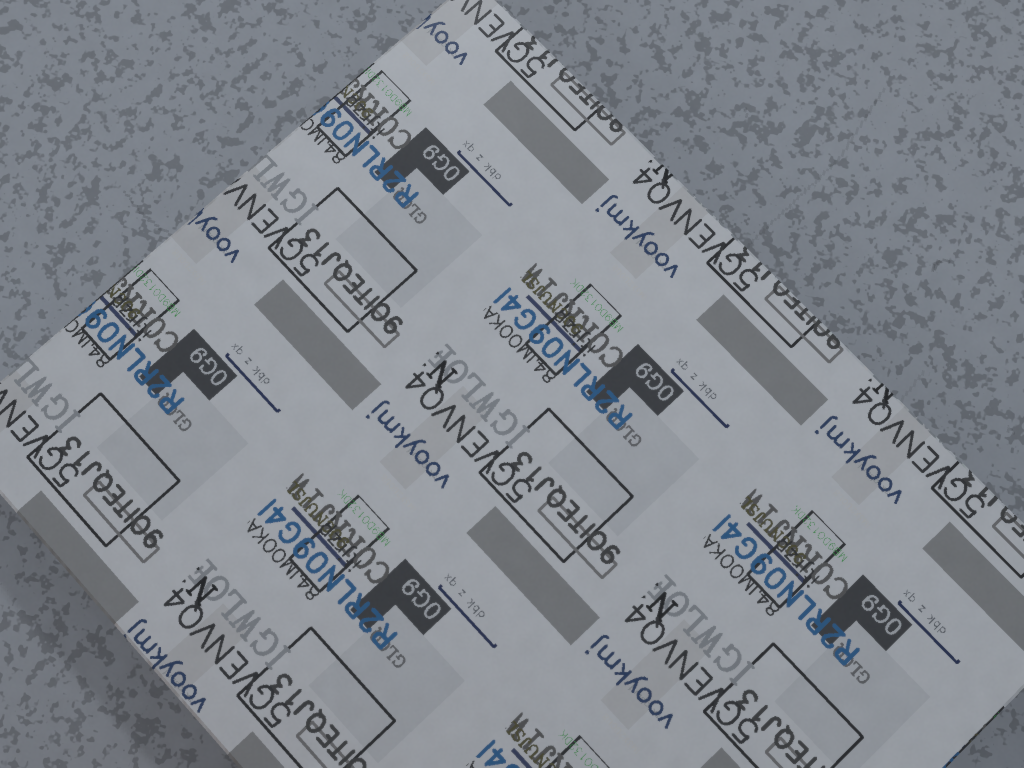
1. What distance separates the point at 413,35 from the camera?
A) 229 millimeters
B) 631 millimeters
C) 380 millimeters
C)
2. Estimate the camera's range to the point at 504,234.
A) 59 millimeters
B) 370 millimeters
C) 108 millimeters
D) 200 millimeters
B)
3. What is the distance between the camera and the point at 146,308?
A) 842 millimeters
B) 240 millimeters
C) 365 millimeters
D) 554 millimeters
C)
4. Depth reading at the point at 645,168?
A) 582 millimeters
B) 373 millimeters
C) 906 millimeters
B)
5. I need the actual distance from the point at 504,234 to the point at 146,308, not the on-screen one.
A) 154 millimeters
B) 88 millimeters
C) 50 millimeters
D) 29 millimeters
B)
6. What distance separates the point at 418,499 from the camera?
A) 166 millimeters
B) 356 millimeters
B)
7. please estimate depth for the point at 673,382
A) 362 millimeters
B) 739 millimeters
A)
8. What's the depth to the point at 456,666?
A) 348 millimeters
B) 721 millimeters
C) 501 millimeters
A)
